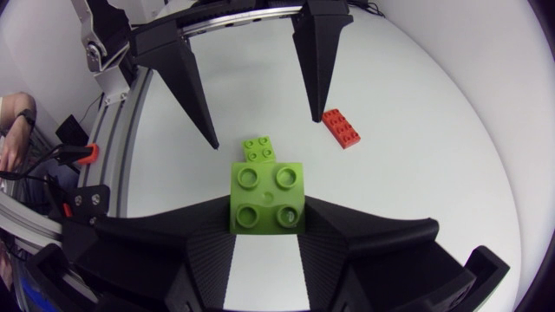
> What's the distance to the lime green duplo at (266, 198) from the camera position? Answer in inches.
3.2 in
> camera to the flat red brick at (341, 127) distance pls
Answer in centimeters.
26.8 cm
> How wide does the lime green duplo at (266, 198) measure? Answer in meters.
0.031 m
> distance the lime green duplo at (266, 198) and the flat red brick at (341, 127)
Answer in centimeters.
21.8 cm
